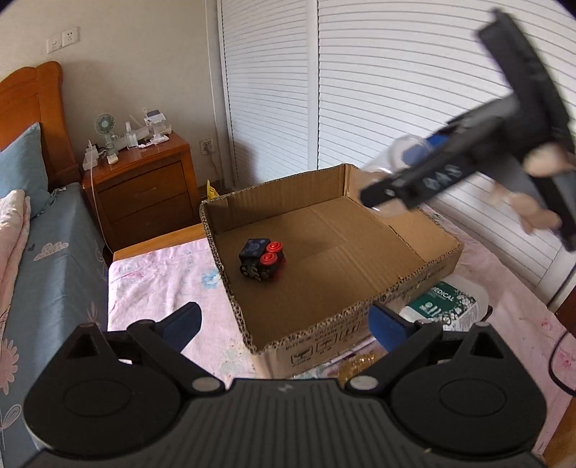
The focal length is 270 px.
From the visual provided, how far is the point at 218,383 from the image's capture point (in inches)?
2.40

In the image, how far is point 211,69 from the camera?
1189 mm

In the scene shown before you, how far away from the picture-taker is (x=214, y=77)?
122.0 cm

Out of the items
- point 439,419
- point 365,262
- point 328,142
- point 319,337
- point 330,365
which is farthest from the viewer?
point 328,142

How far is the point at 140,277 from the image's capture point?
0.349m

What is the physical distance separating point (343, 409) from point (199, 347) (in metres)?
0.255

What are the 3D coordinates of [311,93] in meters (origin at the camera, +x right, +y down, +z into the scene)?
(0.083, -0.460, 0.741)

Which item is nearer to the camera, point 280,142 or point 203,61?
point 280,142

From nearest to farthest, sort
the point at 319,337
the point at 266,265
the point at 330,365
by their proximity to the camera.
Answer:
the point at 319,337, the point at 330,365, the point at 266,265

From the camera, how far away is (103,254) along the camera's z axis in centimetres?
89.4

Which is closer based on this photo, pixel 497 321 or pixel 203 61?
pixel 497 321

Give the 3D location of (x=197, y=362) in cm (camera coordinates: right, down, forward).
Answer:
(-9.3, 12.8, 25.3)

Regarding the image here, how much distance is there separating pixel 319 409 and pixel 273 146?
1.153 meters

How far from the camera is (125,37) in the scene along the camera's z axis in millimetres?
830

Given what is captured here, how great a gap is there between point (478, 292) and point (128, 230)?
119.6 centimetres

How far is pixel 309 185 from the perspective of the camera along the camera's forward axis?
424 millimetres

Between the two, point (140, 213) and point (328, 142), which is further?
point (140, 213)

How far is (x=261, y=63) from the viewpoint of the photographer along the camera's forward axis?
0.913 metres

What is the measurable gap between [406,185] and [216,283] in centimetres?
26.6

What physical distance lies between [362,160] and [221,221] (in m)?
0.483

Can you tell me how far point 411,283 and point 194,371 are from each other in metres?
0.219

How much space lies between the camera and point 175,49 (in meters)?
1.021

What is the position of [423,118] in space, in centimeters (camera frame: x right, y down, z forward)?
(30.7, -27.2, 49.1)
